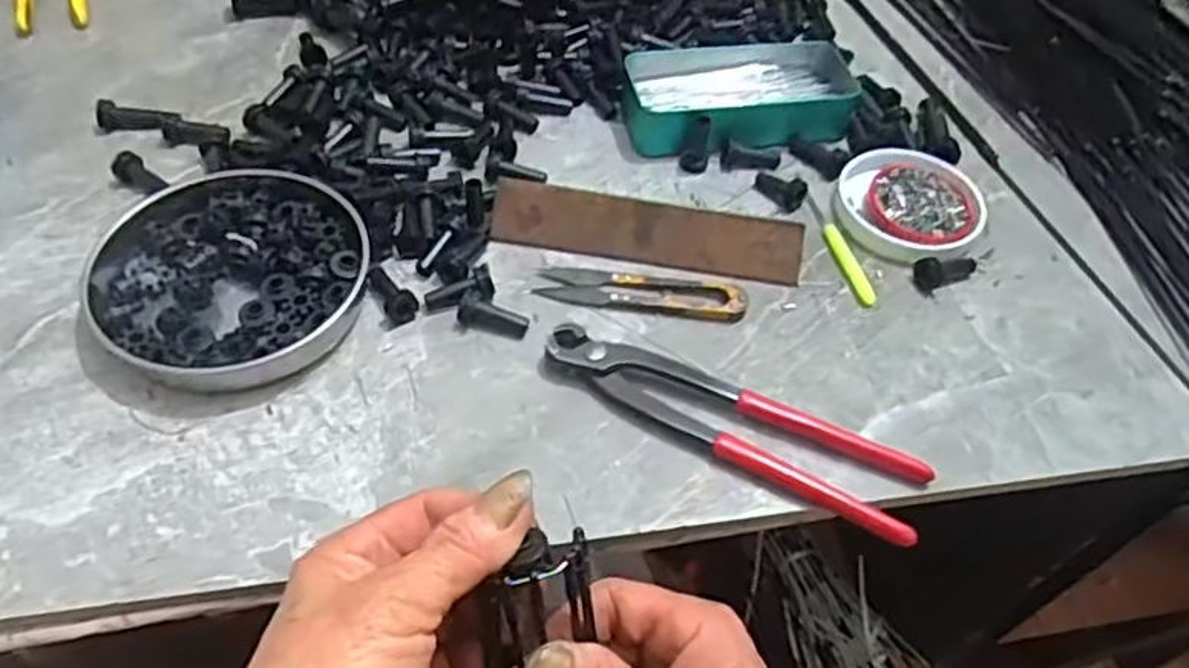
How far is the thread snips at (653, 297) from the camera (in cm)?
47.9
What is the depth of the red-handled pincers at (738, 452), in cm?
42.2
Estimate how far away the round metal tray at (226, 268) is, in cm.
45.6
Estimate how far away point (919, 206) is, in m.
0.536
